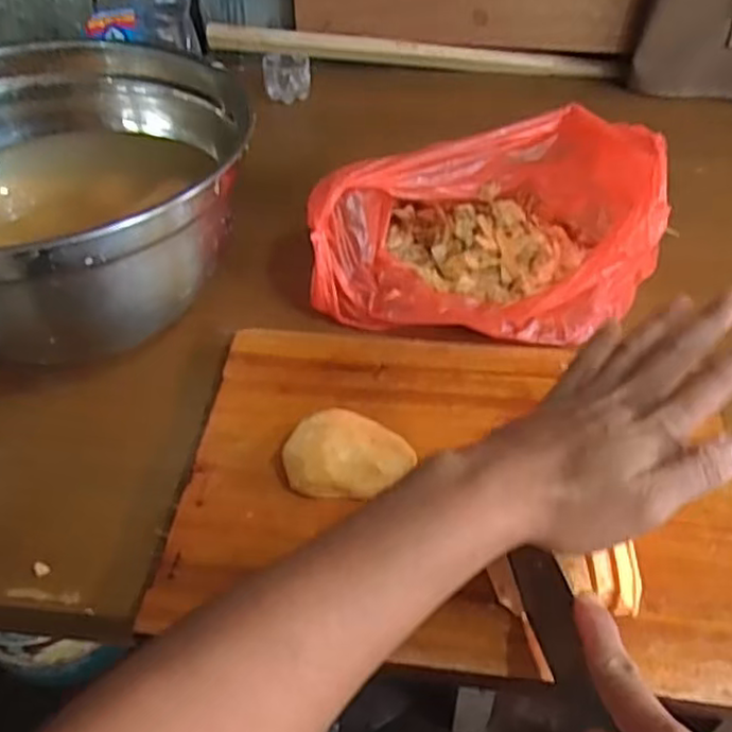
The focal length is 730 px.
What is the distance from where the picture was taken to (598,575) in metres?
0.396

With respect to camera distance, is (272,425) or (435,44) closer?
(272,425)

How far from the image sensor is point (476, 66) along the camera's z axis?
97.5cm

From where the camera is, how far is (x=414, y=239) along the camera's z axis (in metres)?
0.642

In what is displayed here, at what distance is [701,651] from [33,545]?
39.9cm

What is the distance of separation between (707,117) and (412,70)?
38.1 centimetres

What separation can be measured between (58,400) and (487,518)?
0.346m

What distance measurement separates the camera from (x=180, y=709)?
0.274 metres

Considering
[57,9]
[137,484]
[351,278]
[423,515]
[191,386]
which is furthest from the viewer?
[57,9]

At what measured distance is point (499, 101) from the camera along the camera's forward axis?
954 millimetres

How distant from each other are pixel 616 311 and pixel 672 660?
30.3 centimetres

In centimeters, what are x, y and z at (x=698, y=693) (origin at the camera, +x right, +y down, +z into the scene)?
(17.3, 17.0, 37.8)

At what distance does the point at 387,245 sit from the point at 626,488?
1.132 feet

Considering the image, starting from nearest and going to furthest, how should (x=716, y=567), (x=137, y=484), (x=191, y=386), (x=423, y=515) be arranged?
(x=423, y=515)
(x=716, y=567)
(x=137, y=484)
(x=191, y=386)

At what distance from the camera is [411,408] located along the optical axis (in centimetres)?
51.5

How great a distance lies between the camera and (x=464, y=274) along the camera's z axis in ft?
1.952

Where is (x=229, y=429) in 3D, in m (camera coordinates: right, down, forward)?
(-0.094, 0.043, 0.500)

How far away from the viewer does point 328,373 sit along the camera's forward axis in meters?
0.542

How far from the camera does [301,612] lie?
0.305 meters

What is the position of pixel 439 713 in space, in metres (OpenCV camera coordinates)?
(0.112, 0.529, 1.109)

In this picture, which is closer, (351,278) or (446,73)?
(351,278)

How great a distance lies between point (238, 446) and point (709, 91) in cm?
78.5
